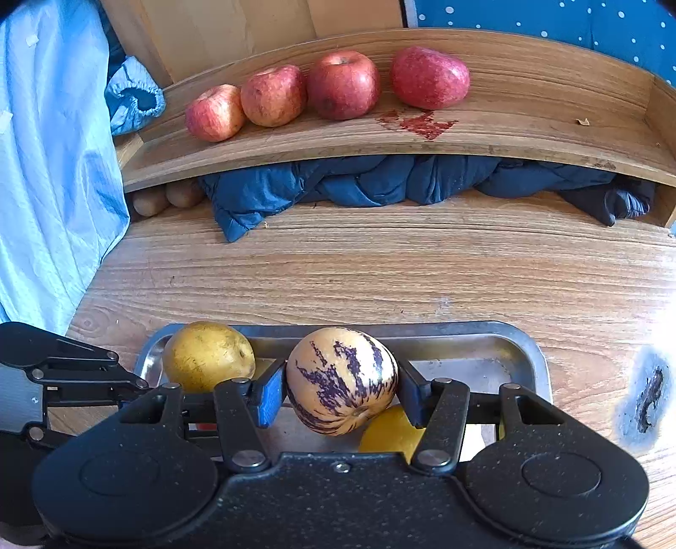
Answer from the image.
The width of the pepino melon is 4.4 cm.
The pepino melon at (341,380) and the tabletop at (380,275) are 13.8 cm apart.
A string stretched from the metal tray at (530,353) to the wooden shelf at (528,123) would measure 19.5 cm.
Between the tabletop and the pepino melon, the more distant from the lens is the tabletop.
